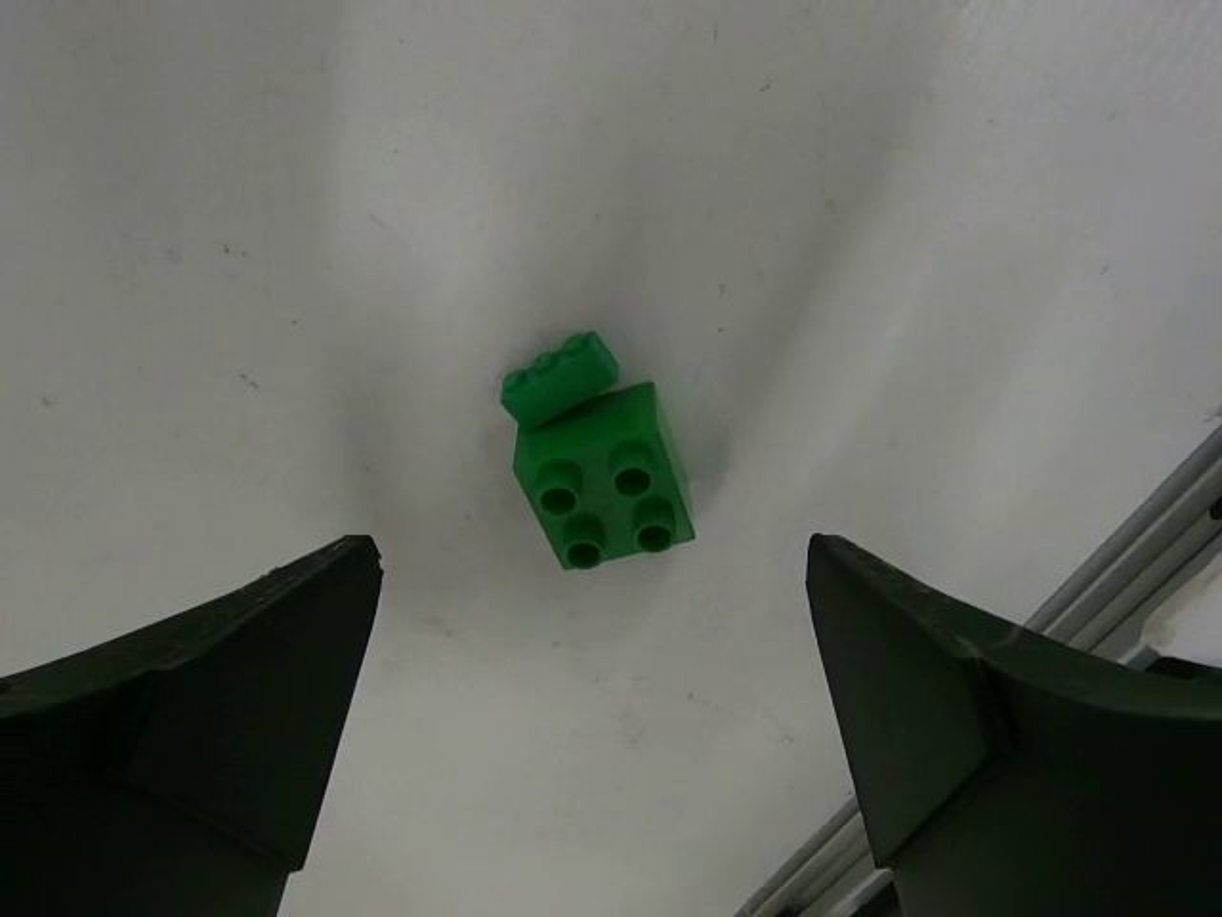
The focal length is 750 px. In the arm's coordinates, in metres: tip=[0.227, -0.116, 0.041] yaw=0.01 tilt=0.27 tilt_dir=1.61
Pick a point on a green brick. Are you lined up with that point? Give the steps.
Green brick: at (600, 476)
Where the gripper would land: (588, 527)
Offset right in the picture: about 0.003 m
Offset up in the picture: about 0.011 m
Picture right, in the arm's axes = (cos(yaw), sin(yaw)) = (cos(0.01), sin(0.01)) = (1.000, 0.010)
Picture up, in the arm's axes = (-sin(yaw), cos(yaw)) = (-0.010, 1.000)
Move = offset right * picture right + offset up * picture up = 0.003 * (1.000, 0.010) + 0.011 * (-0.010, 1.000) = (0.003, 0.011) m
New position = tip + move = (0.227, -0.116) + (0.003, 0.011) = (0.230, -0.105) m
Distance to move = sqrt(0.003^2 + 0.011^2) = 0.011 m
Lined up (within 0.02 m)? 0.011 < 0.02, so yes
